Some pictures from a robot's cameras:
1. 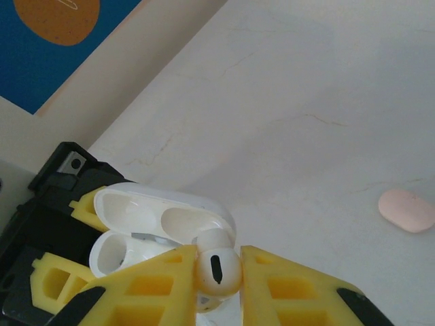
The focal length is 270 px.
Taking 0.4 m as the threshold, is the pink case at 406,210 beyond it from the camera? no
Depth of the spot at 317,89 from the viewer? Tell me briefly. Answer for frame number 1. Roughly 0.470 m.
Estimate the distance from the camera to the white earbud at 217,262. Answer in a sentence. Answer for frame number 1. I'd say 0.080 m.
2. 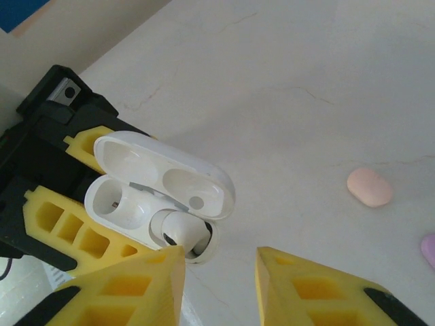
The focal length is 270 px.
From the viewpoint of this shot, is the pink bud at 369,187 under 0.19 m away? no
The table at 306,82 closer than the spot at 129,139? no
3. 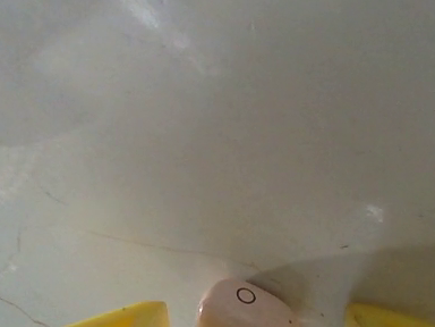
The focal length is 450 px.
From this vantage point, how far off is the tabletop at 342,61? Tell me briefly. Somewhere near 0.064 m.
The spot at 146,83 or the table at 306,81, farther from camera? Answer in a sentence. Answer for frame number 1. The spot at 146,83 is the farther one.
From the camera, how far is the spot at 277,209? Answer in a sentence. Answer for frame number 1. It's 0.408 m away.
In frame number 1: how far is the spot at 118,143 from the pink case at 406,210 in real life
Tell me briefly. Looks like 0.568 m.
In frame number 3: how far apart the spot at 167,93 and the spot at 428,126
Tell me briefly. Straight line: 0.043 m.
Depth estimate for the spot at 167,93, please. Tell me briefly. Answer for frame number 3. 0.078 m, roughly.
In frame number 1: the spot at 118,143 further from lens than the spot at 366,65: yes
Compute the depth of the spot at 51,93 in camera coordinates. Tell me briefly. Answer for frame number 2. Somewhere near 0.141 m.
